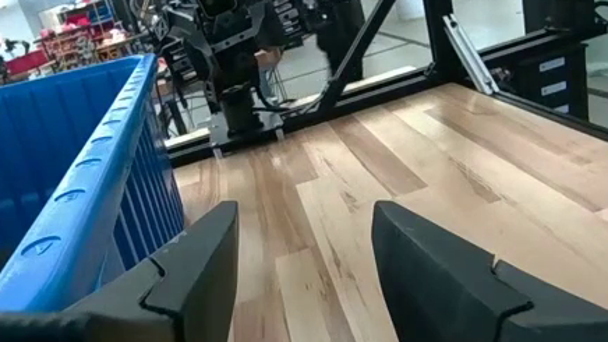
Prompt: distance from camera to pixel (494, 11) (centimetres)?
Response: 367.8 cm

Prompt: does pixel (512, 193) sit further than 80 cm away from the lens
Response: no

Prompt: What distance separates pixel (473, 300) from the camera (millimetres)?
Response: 68 mm

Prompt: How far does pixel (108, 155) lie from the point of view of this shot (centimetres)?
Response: 17.7 cm

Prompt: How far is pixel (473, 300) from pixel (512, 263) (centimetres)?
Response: 31.9 cm

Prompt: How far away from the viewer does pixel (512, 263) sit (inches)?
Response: 13.9 in

